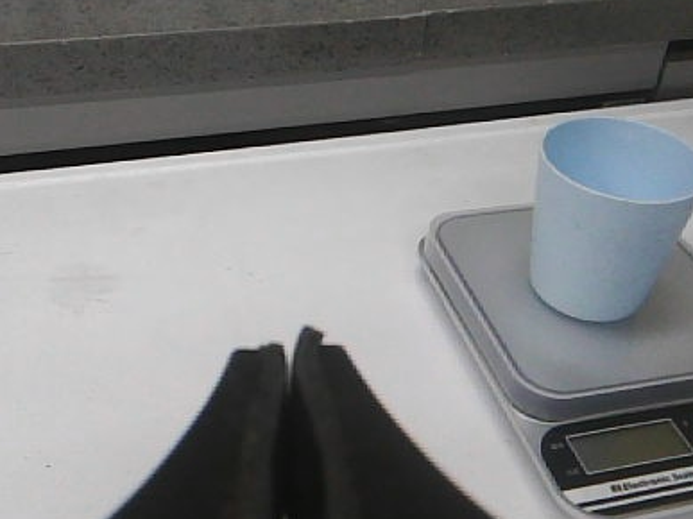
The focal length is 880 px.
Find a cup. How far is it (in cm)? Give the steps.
Pixel: (616, 258)
Opposite edges: (592, 321), (632, 123)
Size in pixels = √((632 − 592)² + (321 − 123)²) = 202 px
Physical size ≈ 10.1 cm
Depth = focal length × physical size ÷ size in pixels = 880 × 10.1 ÷ 202 = 44.0 cm
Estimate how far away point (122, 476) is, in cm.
40.3
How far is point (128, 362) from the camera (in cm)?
46.3
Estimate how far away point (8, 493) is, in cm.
39.4
